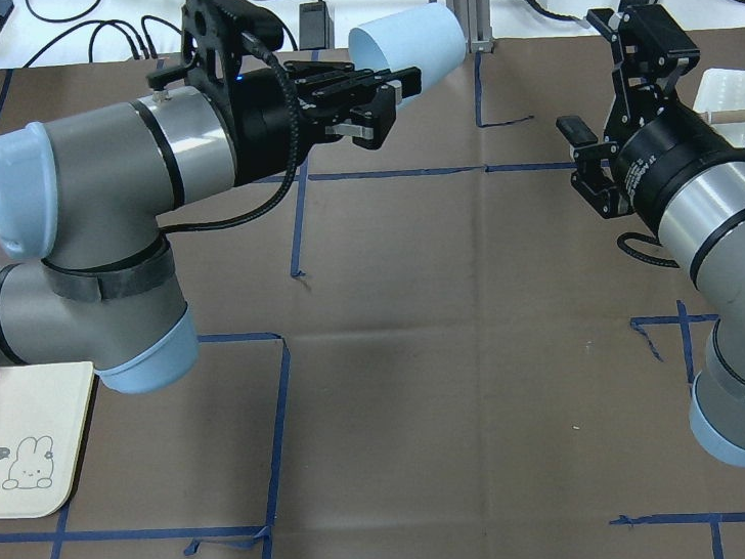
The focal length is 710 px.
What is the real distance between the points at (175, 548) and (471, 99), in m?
0.709
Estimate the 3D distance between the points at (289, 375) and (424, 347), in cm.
16.8
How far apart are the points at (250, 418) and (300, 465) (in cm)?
8.7
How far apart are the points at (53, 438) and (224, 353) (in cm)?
22.0
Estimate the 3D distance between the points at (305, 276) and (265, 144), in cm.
43.7
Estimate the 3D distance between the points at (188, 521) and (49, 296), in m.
0.392
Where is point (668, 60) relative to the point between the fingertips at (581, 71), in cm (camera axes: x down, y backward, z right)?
3.4, 10.9, 4.0
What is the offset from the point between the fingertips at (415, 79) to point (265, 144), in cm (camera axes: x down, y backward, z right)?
8.4, 10.4, -9.9
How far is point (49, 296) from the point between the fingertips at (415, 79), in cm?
33.1
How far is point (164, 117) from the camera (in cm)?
46.5
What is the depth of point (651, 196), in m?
0.473
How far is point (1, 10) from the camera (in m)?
1.275
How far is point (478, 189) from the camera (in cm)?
97.1
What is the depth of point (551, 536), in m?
0.775
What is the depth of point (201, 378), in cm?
87.5
